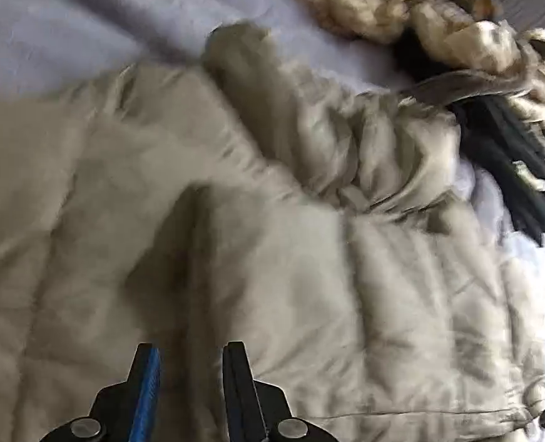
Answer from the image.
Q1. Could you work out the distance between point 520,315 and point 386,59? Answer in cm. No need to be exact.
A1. approx 38 centimetres

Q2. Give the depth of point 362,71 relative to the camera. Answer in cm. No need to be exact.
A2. Somewhere near 46 centimetres.

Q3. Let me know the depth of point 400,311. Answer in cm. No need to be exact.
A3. That's 22 centimetres.

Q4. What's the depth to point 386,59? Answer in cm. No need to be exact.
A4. The camera is 51 centimetres from point 386,59.

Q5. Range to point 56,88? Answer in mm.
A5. Depth: 215 millimetres.

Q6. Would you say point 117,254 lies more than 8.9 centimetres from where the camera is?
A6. Yes.

